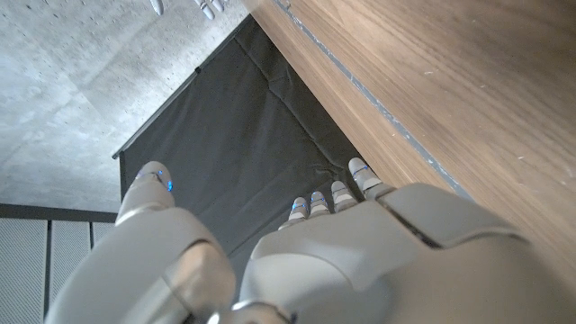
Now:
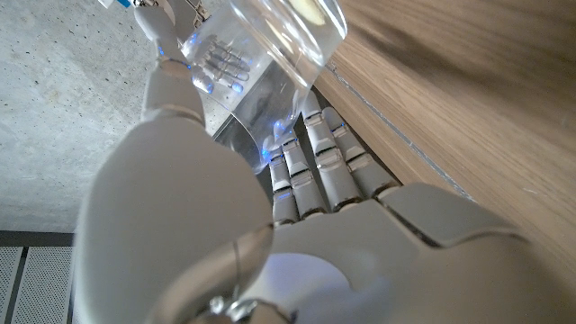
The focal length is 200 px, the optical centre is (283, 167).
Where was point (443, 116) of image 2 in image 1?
[369, 15]
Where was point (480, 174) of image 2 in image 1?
[398, 79]
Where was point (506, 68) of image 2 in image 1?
out of view
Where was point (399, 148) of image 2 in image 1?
[345, 93]
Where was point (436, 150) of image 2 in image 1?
[369, 72]
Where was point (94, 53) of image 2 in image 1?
out of view
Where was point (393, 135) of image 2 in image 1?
[339, 75]
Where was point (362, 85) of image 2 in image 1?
[311, 18]
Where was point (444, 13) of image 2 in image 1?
out of view
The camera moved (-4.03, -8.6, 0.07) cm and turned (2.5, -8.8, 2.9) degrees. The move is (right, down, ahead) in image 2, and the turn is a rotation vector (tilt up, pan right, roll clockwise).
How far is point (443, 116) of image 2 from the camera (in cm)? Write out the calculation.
In image 1: (369, 15)
Lens distortion: small, but non-square pixels can throw off triangulation
Estimated depth: about 17.9 cm
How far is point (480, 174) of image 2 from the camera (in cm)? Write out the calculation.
In image 1: (398, 79)
Lens distortion: small, but non-square pixels can throw off triangulation
Estimated depth: about 18.8 cm
